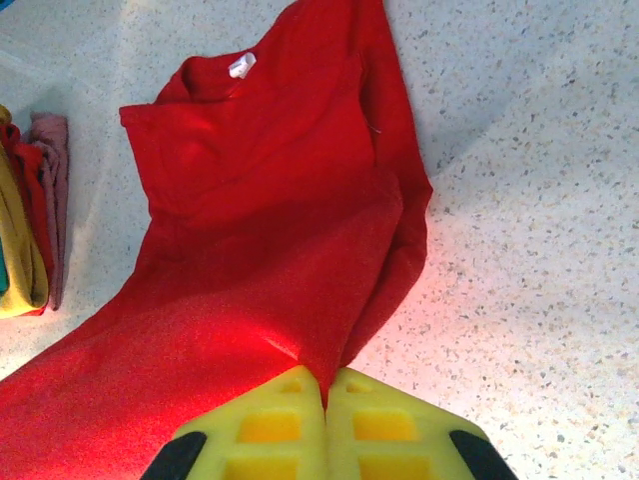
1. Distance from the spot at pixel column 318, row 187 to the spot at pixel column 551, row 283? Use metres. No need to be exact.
About 0.16 m.
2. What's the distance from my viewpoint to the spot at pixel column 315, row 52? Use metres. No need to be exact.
About 0.30 m.
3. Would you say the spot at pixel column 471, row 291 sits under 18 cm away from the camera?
No.
